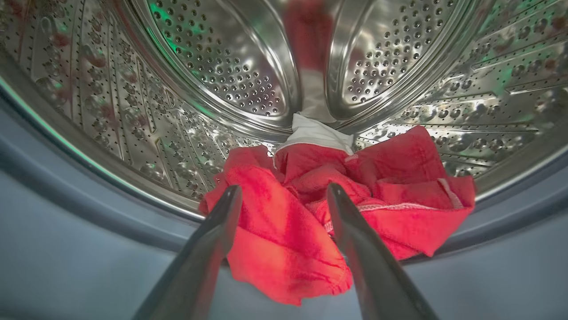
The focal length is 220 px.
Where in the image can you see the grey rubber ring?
[66, 213]

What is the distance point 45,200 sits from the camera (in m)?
0.117

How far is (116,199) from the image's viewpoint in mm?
150

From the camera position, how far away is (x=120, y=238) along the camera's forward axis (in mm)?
137

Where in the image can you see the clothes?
(310, 213)

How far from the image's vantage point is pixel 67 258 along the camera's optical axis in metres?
0.111

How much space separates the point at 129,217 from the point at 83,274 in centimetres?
4.4

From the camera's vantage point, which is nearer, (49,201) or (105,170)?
(49,201)

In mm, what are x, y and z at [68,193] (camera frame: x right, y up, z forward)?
(-135, -13, 129)

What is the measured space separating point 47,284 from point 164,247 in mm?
60

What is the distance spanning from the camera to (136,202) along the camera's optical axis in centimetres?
15.9

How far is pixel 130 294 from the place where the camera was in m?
0.120

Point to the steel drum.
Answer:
(222, 57)

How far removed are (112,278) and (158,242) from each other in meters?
0.033

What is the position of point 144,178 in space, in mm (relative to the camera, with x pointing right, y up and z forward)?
(-116, -5, 177)

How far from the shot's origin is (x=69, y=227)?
120 millimetres

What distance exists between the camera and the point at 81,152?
5.70 inches
